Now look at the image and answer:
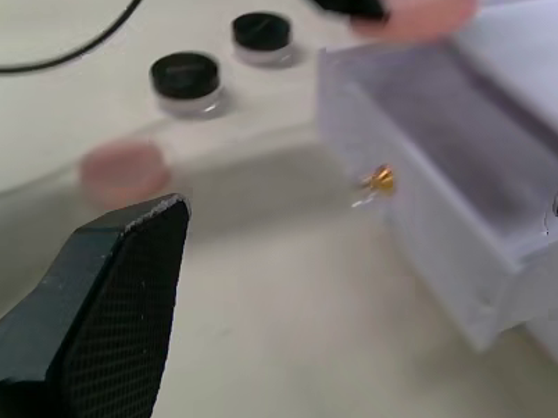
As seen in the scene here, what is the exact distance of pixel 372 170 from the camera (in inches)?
9.49

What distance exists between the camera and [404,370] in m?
0.268

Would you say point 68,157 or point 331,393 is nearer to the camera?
point 331,393

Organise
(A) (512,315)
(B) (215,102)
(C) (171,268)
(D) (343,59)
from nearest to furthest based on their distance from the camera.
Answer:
(C) (171,268) < (A) (512,315) < (D) (343,59) < (B) (215,102)

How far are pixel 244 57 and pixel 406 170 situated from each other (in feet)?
0.953

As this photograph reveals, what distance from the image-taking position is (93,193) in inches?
13.69

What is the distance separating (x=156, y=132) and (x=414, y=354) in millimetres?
237

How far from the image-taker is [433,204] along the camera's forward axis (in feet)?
0.661

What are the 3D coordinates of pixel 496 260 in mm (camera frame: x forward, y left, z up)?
(173, -70, -16)

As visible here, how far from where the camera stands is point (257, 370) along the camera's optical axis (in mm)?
271

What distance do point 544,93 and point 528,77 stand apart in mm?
13

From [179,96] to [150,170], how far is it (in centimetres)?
7.2

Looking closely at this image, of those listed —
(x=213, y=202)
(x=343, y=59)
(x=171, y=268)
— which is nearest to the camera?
(x=171, y=268)

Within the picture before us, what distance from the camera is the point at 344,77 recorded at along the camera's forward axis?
0.252m

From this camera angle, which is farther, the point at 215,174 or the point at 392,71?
the point at 215,174

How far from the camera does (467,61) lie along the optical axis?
26.9 cm

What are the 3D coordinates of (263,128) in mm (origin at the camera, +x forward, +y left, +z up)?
(403, 11, 60)

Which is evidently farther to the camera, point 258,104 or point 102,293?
point 258,104

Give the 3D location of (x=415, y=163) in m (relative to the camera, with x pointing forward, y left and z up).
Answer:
(0.206, -0.052, 0.018)

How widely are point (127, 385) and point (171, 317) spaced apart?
0.017 metres

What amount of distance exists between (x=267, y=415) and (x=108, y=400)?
19.9cm

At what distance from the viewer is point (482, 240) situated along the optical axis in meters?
0.178

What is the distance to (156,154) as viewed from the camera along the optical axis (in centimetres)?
37.2
